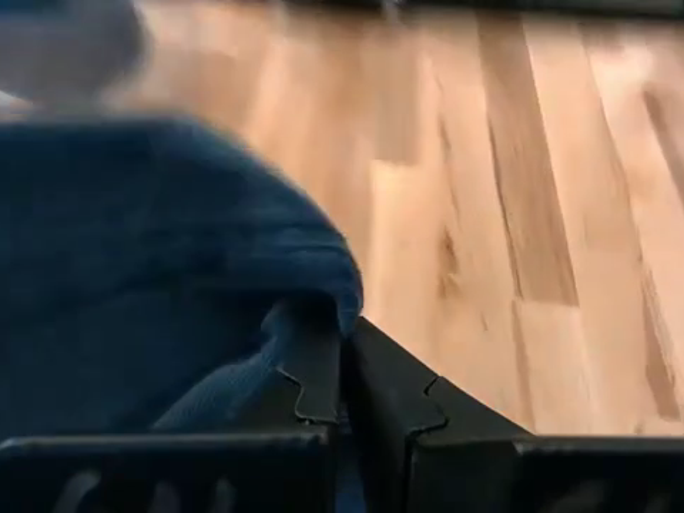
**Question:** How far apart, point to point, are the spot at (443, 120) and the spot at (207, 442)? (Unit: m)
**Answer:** 0.407 m.

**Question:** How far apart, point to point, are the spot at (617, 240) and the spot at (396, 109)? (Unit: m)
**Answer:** 0.203 m.

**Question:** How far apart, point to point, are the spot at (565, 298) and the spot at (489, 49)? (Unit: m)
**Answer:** 0.275 m.

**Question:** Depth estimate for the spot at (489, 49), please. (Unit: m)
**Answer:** 0.465 m.

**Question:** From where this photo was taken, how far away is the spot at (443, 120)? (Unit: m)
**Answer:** 0.406 m.

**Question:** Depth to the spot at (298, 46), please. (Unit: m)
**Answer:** 0.453 m.

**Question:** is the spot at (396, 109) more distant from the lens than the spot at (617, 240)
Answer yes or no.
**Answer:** Yes.

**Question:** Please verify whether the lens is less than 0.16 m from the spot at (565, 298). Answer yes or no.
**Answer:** No.

